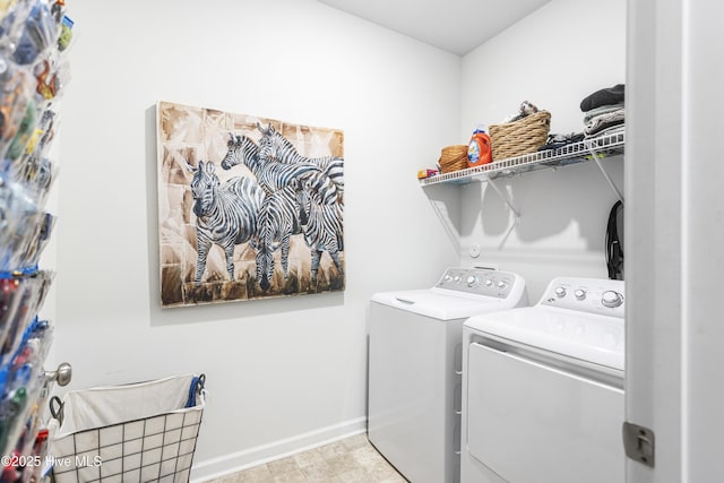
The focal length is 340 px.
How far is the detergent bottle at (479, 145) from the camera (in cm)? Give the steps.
Opposite edges: (478, 127), (479, 166)
Actual span: about 22.9 cm
Span in the image = sqrt((479 - 478)^2 + (166 - 127)^2) = 39 px
Distance = focal length * actual span / span in the image = 340 * 22.9 / 39 = 199.6 cm
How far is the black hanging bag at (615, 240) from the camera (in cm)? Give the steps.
Opposite edges: (614, 203), (614, 279)
Actual span: about 37.2 cm
Span in the image = 279 - 203 = 76 px
Distance = focal length * actual span / span in the image = 340 * 37.2 / 76 = 166.4 cm
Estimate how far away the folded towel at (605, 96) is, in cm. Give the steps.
Opposite edges: (580, 102), (624, 93)
Actual span: about 19.4 cm
Span in the image = sqrt((624 - 580)^2 + (102 - 93)^2) = 45 px
Distance = focal length * actual span / span in the image = 340 * 19.4 / 45 = 146.6 cm
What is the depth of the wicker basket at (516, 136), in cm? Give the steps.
Opposite edges: (490, 143), (550, 127)
Actual span: about 32.0 cm
Span in the image = sqrt((550 - 490)^2 + (143 - 127)^2) = 62 px
Distance = focal length * actual span / span in the image = 340 * 32.0 / 62 = 175.5 cm
